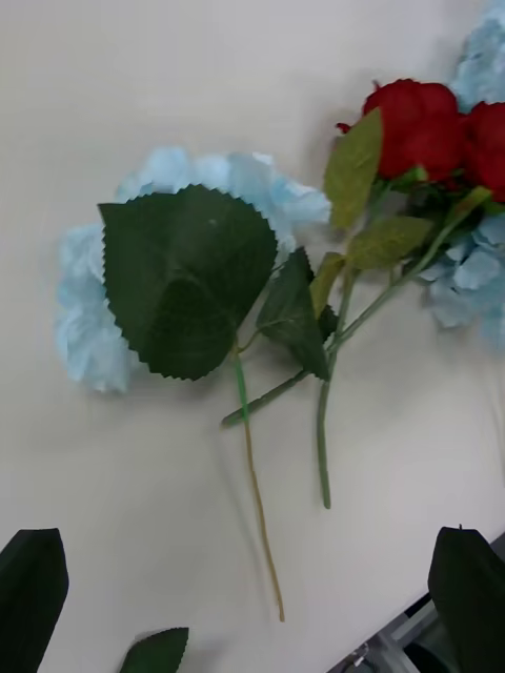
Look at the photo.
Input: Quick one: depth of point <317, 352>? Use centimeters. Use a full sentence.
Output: The distance between the lens and point <317, 352> is 25.6 centimeters.
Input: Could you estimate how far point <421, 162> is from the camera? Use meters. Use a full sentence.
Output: From the lens, point <421, 162> is about 0.269 meters away.
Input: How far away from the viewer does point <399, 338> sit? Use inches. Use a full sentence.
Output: The distance from the camera to point <399, 338> is 13.6 inches.
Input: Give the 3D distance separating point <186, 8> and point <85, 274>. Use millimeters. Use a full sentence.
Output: The estimated distance from point <85, 274> to point <186, 8> is 188 millimeters.
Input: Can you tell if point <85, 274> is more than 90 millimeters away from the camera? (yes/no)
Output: Yes.
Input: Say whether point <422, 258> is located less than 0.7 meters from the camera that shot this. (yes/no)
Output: Yes.
